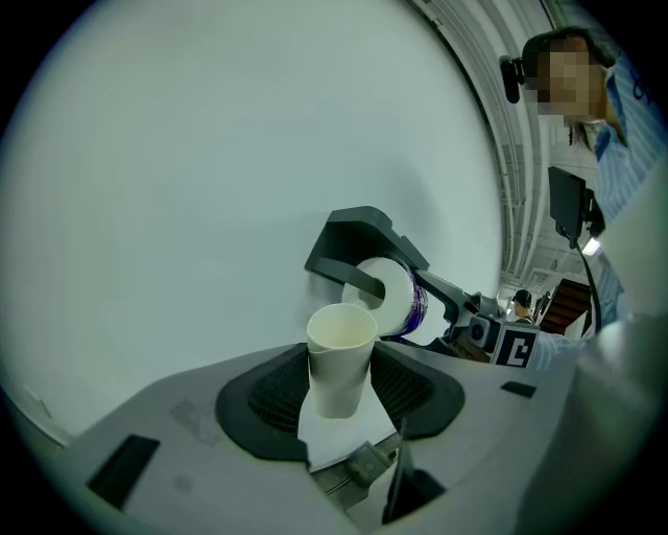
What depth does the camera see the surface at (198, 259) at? It's roughly 15.5 cm from the lens.
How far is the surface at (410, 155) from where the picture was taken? Its depth is about 30.0 cm.
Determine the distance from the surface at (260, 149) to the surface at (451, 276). Straight line: 70.4 cm.
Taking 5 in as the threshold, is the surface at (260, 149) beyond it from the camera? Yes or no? yes
